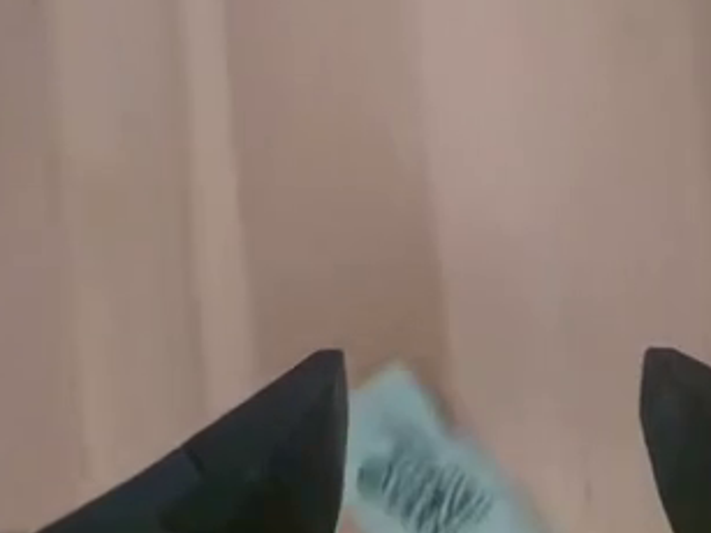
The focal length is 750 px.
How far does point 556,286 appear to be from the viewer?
6.99 inches

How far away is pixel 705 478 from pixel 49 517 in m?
0.16

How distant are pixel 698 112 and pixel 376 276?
0.09 meters

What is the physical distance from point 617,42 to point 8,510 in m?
0.19

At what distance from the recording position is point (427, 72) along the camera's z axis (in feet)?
0.59

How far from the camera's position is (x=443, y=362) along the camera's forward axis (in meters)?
0.18

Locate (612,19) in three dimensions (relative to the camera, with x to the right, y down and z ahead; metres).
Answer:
(0.062, -0.059, 0.176)

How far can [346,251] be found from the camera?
183 mm

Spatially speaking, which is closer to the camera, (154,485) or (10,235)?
(154,485)

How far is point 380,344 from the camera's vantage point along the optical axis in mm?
182

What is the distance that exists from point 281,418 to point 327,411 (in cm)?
1.3

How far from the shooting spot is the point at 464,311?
0.590 feet

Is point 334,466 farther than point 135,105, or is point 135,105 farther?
point 135,105

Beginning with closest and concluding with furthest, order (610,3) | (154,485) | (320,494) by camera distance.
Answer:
1. (154,485)
2. (320,494)
3. (610,3)

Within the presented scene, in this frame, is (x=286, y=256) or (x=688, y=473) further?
(x=286, y=256)

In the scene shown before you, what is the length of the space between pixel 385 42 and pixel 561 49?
4.2 cm

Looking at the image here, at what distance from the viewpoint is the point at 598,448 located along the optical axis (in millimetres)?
177

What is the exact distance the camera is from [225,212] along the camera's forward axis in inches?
7.31

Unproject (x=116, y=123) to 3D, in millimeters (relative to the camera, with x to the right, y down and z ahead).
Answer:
(-58, -35, 189)

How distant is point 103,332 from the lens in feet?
0.62

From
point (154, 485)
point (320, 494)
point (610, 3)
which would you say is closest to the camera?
point (154, 485)

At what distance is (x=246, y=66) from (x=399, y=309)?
0.07m

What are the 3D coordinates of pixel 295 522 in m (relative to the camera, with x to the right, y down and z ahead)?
(-0.006, 0.028, 0.083)
